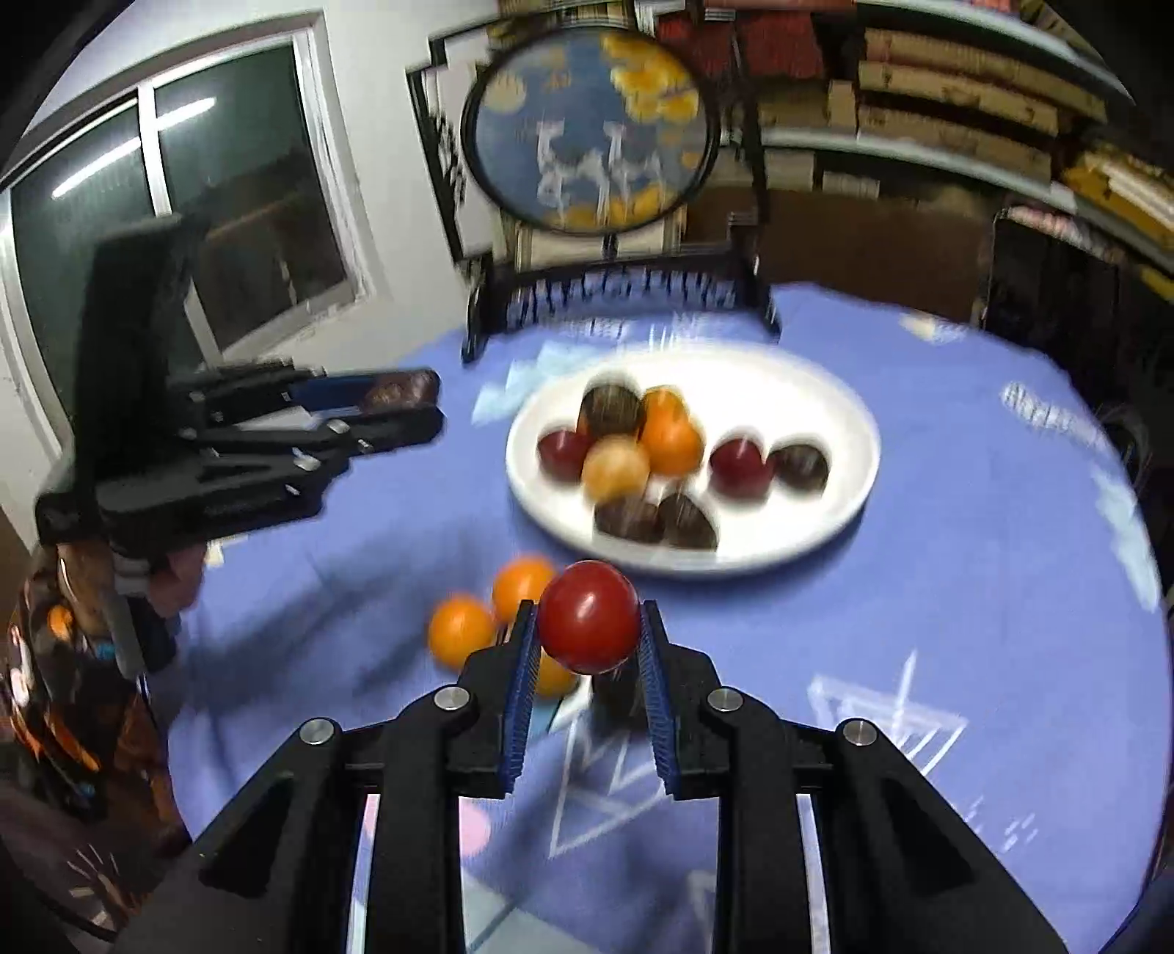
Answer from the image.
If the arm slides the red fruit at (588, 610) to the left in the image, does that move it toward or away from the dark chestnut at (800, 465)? away from
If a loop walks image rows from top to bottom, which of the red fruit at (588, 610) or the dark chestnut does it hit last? the red fruit
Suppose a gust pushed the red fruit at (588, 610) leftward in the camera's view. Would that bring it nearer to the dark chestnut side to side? no
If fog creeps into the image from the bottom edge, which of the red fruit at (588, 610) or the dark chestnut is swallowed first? the red fruit
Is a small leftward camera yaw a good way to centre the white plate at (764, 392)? no
